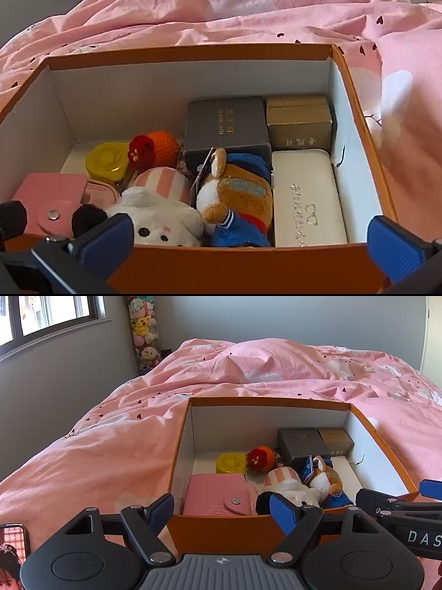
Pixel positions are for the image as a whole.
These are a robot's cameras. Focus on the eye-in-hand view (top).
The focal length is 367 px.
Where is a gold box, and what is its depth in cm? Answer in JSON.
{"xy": [299, 118], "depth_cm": 32.9}
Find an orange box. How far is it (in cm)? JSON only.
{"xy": [238, 271], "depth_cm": 17.4}
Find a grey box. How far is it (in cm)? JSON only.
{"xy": [226, 123], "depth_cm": 32.7}
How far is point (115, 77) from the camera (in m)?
0.347
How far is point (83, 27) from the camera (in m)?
0.604
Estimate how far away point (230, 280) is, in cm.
18.0
